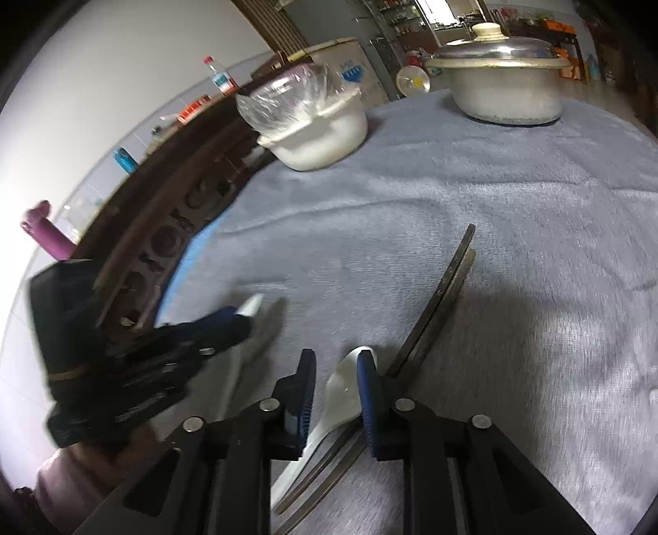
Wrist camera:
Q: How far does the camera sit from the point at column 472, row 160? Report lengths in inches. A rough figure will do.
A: Its depth is about 8 inches.
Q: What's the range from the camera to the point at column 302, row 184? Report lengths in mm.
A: Approximately 340 millimetres.
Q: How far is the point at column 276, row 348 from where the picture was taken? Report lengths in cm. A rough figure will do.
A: It's 19 centimetres away.
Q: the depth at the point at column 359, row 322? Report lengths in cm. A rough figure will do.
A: Approximately 17 centimetres.
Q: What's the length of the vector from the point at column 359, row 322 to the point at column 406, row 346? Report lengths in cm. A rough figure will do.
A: Somewhere around 4 centimetres.
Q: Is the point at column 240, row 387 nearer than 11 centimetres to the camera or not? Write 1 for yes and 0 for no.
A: 0
